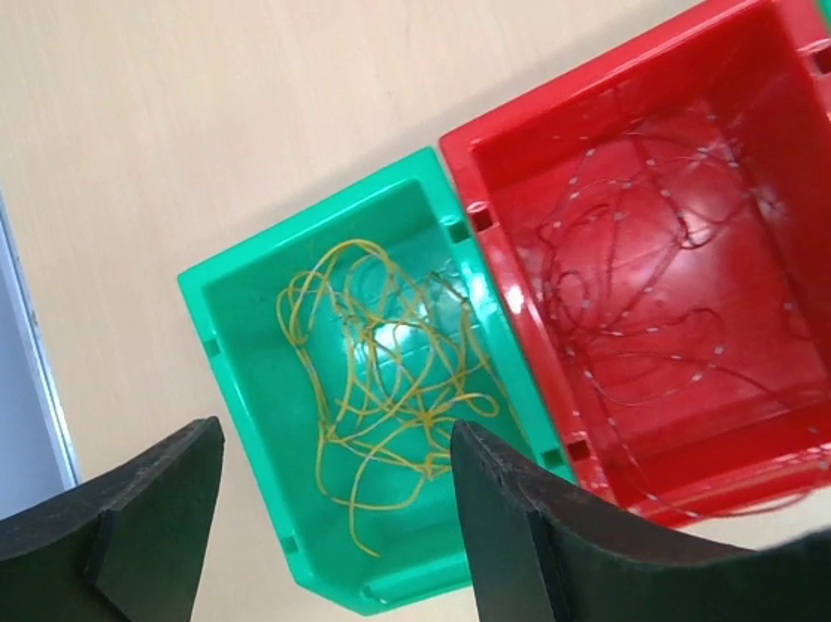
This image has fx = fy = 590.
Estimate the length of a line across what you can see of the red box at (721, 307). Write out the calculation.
True span: about 17.3 cm
Opposite edges: (617, 49), (796, 494)
Apparent span = sqrt((796 - 617)^2 + (494 - 49)^2) = 480 px
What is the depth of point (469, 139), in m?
0.210
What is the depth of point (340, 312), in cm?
30.8
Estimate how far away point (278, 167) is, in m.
0.317
